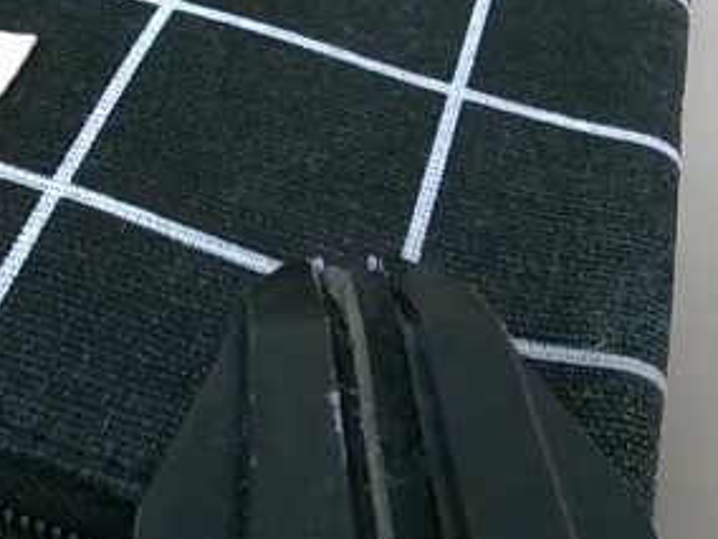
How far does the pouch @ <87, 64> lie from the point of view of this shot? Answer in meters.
0.126

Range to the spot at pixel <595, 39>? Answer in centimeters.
14.5

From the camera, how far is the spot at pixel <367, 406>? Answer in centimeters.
7.1

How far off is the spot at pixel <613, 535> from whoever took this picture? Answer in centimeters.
6.5

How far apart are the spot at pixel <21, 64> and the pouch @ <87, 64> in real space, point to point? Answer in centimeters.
0.9

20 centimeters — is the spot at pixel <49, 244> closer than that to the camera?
Yes.

